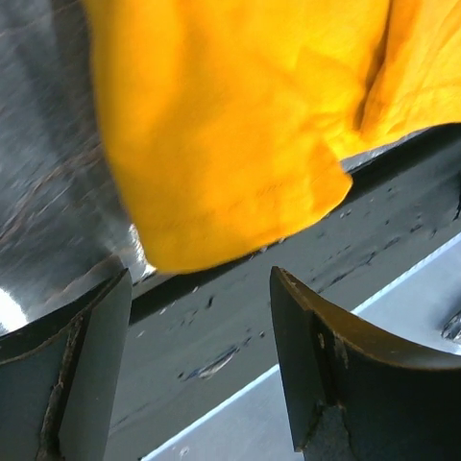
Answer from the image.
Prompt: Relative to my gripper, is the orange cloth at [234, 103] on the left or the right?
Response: right

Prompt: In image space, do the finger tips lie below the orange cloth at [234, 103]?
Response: Yes.

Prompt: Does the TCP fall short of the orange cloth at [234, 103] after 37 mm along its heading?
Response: No.

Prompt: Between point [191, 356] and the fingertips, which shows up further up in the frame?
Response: The fingertips.

